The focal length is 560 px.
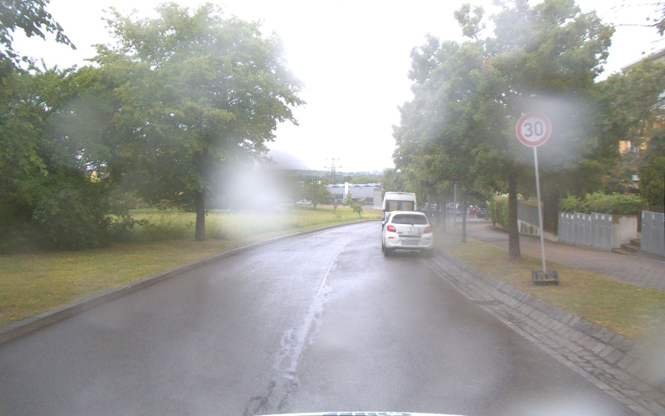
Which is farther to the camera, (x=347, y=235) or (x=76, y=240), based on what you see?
(x=347, y=235)

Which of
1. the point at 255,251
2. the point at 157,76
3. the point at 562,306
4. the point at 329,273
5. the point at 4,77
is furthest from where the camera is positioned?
the point at 255,251

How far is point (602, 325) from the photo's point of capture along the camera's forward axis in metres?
6.55

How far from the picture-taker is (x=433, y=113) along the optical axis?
47.6 ft

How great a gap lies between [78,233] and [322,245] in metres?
10.00

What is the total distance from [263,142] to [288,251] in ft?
13.9

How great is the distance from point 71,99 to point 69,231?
11.3 feet

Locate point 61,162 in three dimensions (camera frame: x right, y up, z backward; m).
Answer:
(-7.46, 1.09, -15.11)

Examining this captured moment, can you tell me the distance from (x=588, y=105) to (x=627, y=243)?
35.1 feet

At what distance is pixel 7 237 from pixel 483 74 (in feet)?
40.5

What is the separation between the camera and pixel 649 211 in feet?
56.8

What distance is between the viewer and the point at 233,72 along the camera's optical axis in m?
16.5

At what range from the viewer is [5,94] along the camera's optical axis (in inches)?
244

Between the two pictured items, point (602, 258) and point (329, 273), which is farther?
point (602, 258)

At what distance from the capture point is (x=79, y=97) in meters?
15.4

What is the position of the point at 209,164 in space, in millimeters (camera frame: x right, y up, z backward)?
(-4175, 1238, -18158)

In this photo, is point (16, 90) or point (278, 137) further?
point (278, 137)

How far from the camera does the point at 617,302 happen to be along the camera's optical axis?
25.0 ft

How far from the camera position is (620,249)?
1875 cm

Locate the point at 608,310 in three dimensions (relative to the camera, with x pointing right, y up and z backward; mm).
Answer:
(3471, -1294, -7182)

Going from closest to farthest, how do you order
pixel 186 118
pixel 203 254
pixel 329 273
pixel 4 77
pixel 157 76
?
pixel 4 77
pixel 329 273
pixel 186 118
pixel 203 254
pixel 157 76

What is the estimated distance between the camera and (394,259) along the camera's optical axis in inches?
724

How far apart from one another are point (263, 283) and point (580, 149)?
6708 mm
